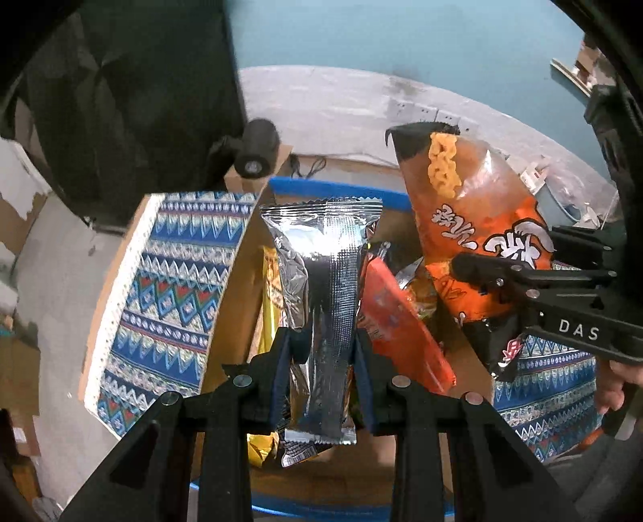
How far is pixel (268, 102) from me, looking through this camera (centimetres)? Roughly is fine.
70
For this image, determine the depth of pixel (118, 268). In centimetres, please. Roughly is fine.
31
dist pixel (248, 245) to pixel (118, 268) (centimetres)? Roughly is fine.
28
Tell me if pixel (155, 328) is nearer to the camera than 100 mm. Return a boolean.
False
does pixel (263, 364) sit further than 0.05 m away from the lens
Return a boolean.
True
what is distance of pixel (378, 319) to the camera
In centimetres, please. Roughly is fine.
17
